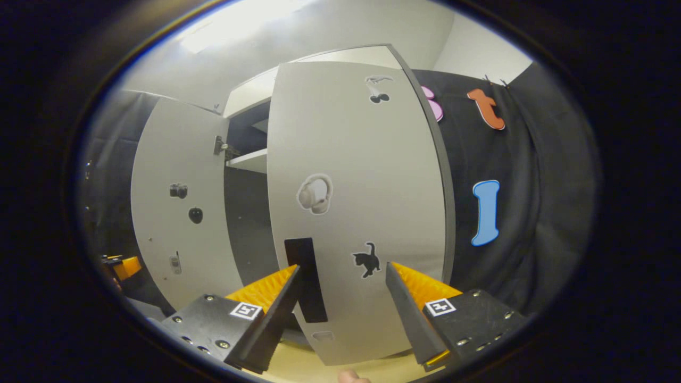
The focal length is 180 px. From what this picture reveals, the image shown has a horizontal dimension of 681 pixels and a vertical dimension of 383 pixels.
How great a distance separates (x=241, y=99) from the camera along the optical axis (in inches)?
14.48

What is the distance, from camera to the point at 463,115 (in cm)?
54.7

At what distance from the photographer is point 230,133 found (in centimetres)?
40.0

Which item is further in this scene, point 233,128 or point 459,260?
point 459,260

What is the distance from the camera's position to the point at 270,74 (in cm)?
36.4

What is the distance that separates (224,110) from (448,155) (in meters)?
0.812

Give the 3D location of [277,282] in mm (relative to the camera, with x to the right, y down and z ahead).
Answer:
(-50, 78, 112)

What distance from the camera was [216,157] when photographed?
36.0cm

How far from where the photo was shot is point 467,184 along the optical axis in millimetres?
547

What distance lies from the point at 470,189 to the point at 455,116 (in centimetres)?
36.9

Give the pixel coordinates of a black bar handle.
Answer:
(307, 287)

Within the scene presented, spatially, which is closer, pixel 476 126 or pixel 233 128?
pixel 233 128

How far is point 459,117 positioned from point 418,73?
35.6 cm

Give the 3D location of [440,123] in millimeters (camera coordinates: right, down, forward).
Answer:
(420, -342, 575)

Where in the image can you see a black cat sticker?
[367,260]

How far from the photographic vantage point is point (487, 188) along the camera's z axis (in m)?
0.521

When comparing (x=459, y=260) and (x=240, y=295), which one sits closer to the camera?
(x=240, y=295)

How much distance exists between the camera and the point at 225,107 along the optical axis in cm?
37.0

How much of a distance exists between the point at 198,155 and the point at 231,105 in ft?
0.686
